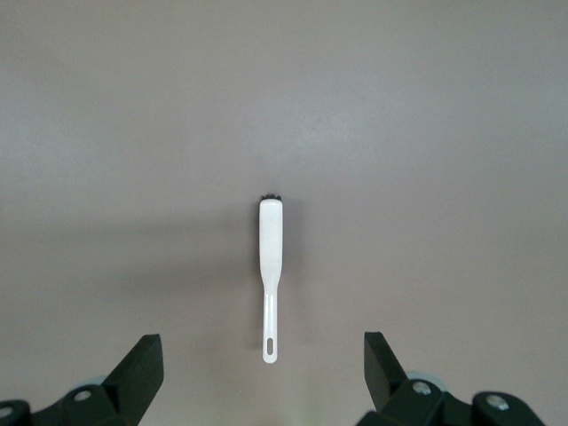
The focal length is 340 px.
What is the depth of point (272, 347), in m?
0.59
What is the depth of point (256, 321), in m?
0.66
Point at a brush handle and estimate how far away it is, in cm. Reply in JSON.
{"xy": [271, 297], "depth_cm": 59.7}
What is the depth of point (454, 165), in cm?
62.3
